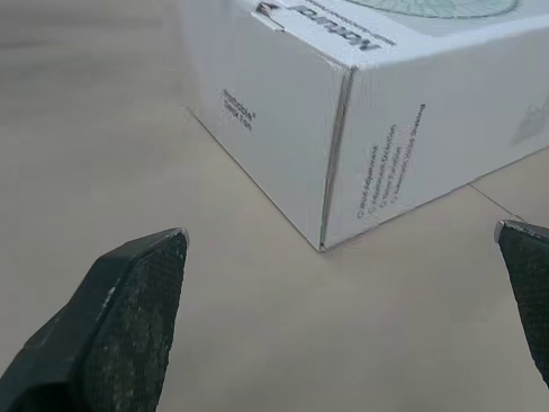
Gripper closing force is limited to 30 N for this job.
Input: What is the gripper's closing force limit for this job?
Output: The closing force limit is 30 N.
Input: What's the range from the camera to the fan box at 419,73? Answer in a sentence.
Output: Its depth is about 6.3 inches.
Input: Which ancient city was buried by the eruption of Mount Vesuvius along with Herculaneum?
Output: Pompeii
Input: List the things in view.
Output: A printed cardboard box, a floor, two gripper fingers
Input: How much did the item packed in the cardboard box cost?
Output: Can't tell from the photo.
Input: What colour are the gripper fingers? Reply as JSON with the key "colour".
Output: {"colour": "black"}
